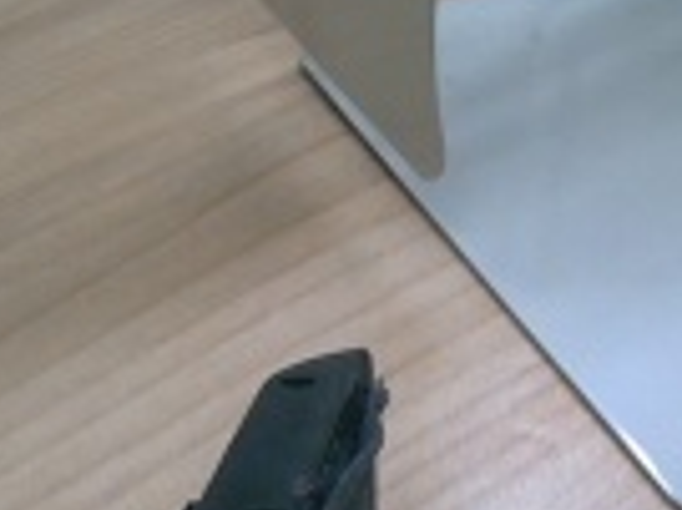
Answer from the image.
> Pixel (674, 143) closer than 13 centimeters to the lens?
no
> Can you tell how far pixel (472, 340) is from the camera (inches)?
~6.6 inches
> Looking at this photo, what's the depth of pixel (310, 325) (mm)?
~171 millimeters
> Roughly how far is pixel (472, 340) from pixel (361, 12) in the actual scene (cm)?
~5.9 centimeters
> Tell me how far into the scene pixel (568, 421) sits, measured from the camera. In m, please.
~0.153 meters
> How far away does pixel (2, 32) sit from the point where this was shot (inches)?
~9.4 inches
